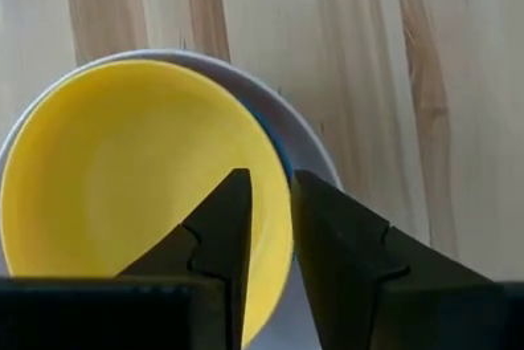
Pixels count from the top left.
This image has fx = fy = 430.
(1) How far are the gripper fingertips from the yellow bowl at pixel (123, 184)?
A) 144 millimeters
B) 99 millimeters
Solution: B) 99 millimeters
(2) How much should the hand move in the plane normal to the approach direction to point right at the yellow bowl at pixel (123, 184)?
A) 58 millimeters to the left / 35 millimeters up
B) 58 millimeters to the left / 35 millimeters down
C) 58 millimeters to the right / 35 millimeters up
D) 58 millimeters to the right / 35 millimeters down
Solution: B) 58 millimeters to the left / 35 millimeters down
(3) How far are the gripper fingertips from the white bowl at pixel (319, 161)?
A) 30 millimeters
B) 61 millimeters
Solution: B) 61 millimeters
